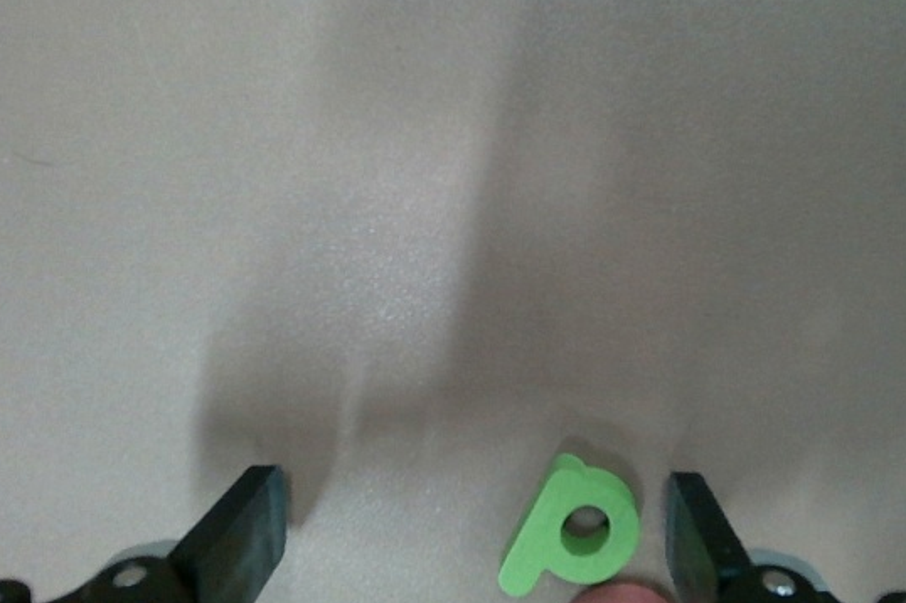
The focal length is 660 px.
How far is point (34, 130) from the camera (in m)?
0.142
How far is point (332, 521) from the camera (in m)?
0.150
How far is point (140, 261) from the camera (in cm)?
14.5
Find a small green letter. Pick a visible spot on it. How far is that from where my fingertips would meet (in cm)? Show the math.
Where the fingertips would meet: at (476, 503), depth ≈ 16.4 cm
Small green letter: at (581, 560), depth ≈ 14.2 cm
Ahead = object depth - fingertip depth = 14.2 - 16.4 = -2.2 cm
Right of the fingertips ≈ 2.4 cm
Down from the fingertips ≈ 0.4 cm
Straight-line distance = √(ahead² + right² + down²) = √((-2.2)² + 2.4² + 0.4²) = 3.3 cm
